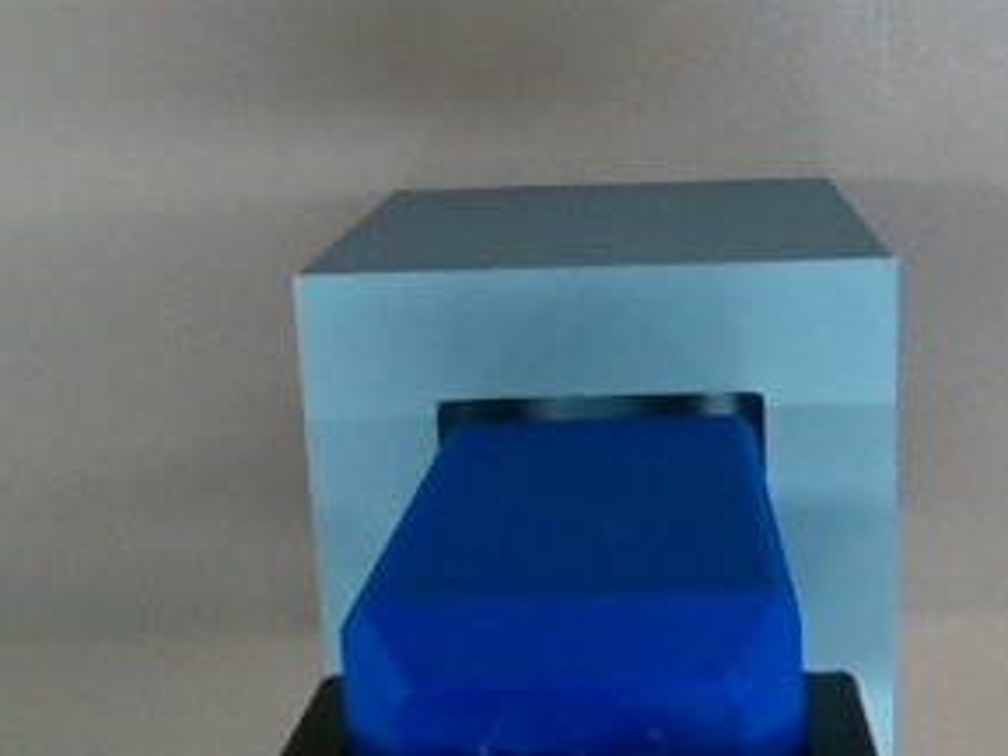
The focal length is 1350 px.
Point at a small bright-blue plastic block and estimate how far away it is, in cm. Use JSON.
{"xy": [572, 635], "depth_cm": 13.5}
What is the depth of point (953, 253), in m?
0.281
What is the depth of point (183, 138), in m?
0.274
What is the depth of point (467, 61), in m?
0.273
